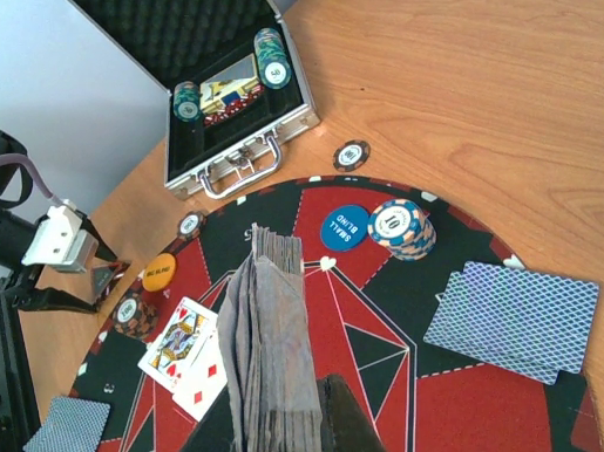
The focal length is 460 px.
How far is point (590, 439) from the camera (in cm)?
25.8
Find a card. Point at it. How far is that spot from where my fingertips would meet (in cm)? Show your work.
Where the fingertips would meet: at (289, 392), depth ≈ 9.6 cm
Card: at (169, 356), depth ≈ 45.8 cm
Forward = object depth - fingertip depth = 45.8 - 9.6 = 36.2 cm
Right of the fingertips ≈ -11.4 cm
Down from the fingertips ≈ 8.7 cm
Total distance = √(forward² + right² + down²) = √(36.2² + (-11.4)² + 8.7²) = 38.9 cm
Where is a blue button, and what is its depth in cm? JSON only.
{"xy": [344, 227], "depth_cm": 42.5}
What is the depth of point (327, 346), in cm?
37.6
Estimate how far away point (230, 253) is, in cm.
49.1
